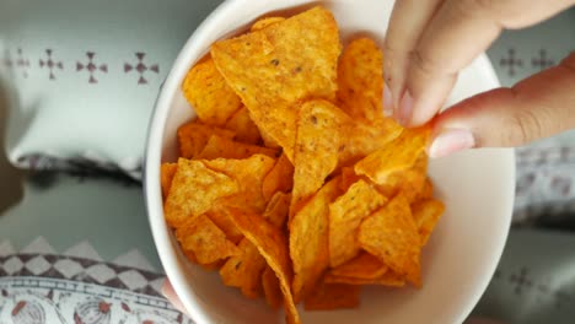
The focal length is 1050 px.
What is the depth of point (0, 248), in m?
0.456
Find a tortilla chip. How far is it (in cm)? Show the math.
Position in the image: (283, 70)
Endpoints: (250, 112), (328, 11)
Apparent size = √((328 − 250)² + (112 − 11)²) = 128 px
True size ≈ 4.6 cm
Distance from the camera = focal length × true size ÷ apparent size = 1050 × 4.6 ÷ 128 = 37.7 cm
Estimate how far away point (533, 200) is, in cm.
48.0
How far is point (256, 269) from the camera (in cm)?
39.4
